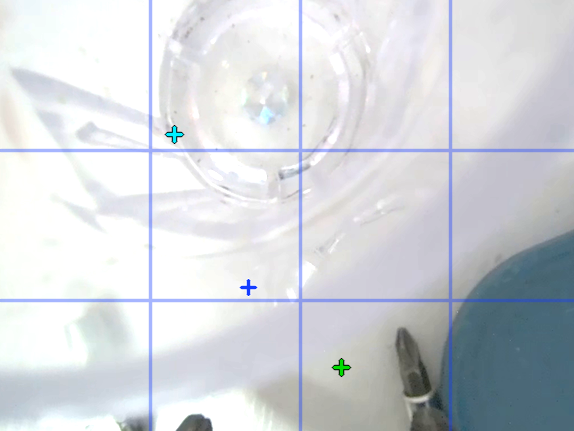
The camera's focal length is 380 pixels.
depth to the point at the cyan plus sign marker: 12 cm
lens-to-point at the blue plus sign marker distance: 12 cm
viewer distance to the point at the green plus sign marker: 11 cm
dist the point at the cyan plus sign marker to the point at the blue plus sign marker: 5 cm
